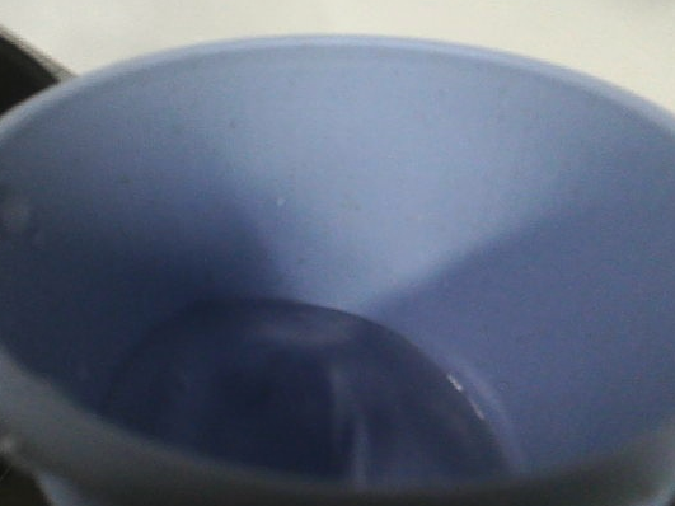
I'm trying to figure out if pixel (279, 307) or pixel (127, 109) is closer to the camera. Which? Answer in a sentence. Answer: Between pixel (279, 307) and pixel (127, 109), the one that comes first in depth is pixel (127, 109).
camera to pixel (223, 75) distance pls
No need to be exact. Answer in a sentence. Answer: Seen from the camera, pixel (223, 75) lies at a depth of 16 centimeters.
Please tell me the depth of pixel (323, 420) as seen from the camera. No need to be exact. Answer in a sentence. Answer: Pixel (323, 420) has a depth from the camera of 14 centimeters.
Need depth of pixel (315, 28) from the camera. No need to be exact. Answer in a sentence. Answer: Pixel (315, 28) has a depth from the camera of 37 centimeters.
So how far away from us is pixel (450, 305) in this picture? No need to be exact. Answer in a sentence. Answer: Relative to the camera, pixel (450, 305) sits at a depth of 16 centimeters.
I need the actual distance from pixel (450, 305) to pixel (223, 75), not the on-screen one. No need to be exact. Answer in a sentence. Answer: The distance separating pixel (450, 305) and pixel (223, 75) is roughly 8 centimeters.
